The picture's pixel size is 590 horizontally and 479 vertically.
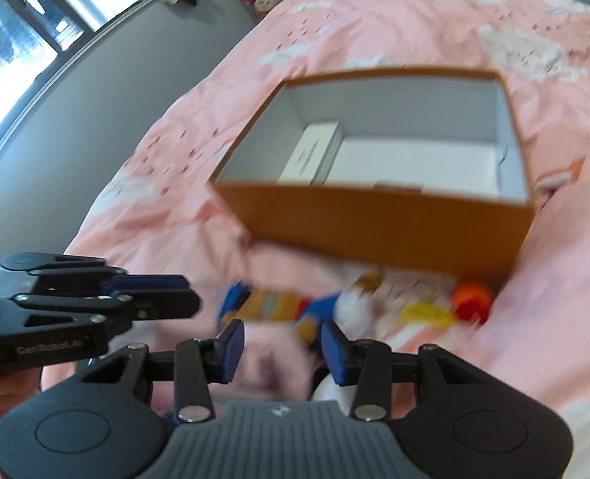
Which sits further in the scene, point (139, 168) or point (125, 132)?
point (125, 132)

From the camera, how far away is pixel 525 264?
193mm

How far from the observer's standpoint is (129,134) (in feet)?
4.282

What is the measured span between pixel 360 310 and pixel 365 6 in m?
0.603

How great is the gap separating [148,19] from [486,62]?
5.477 feet

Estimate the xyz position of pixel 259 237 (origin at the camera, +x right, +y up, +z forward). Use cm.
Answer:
(-4.2, 0.2, 35.4)

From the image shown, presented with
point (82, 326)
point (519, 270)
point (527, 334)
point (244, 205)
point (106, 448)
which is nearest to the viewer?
point (106, 448)

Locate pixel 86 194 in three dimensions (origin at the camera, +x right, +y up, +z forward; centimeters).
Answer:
(-100.6, 23.6, 118.1)

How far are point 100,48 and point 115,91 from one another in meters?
0.269

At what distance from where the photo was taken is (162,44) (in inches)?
51.19

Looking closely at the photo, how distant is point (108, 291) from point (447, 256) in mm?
269

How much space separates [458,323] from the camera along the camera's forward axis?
234mm

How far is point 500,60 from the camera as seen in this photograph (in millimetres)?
359

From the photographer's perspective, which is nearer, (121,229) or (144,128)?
(121,229)

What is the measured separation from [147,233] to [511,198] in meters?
0.432

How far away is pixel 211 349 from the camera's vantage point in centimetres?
9.5

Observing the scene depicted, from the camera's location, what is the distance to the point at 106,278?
171 millimetres

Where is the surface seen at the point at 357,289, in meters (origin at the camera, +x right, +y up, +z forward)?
(0.049, -0.039, 0.232)

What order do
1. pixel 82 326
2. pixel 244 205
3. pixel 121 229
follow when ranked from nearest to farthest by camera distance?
pixel 82 326 → pixel 244 205 → pixel 121 229

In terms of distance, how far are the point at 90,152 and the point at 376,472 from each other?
1568 millimetres

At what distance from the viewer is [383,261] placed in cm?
29.4

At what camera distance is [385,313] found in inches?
10.59
